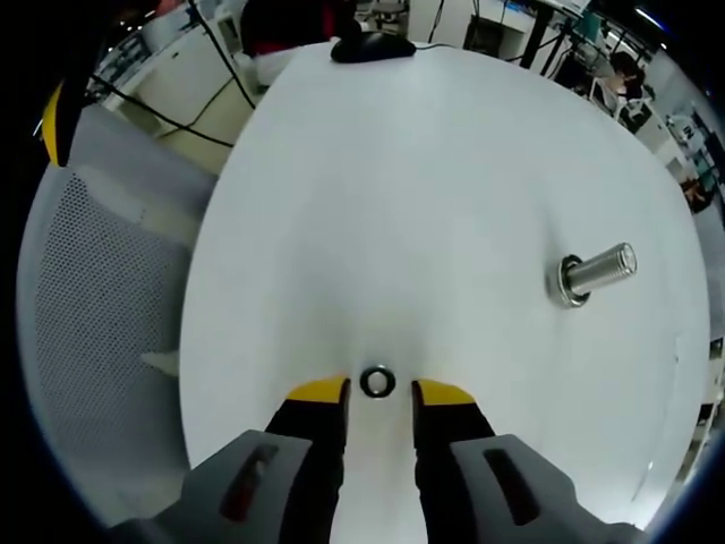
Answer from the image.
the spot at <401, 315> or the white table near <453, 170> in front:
The spot at <401, 315>
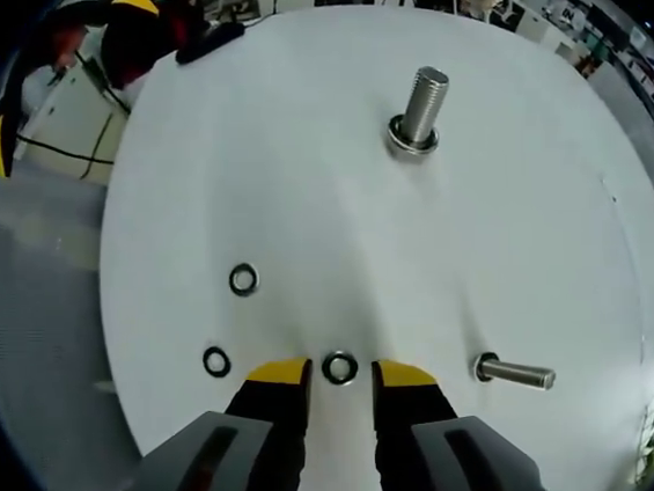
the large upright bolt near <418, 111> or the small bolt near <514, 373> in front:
The small bolt
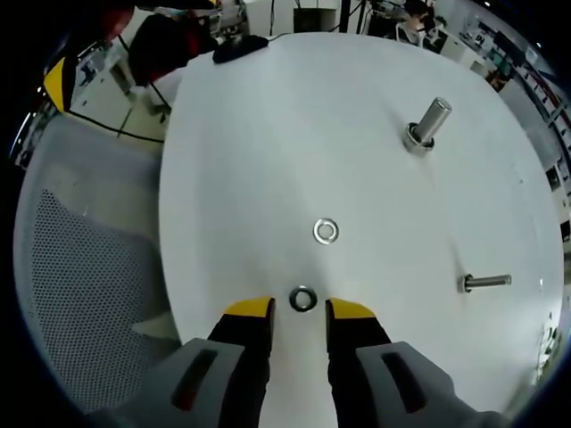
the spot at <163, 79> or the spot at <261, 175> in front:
The spot at <261, 175>
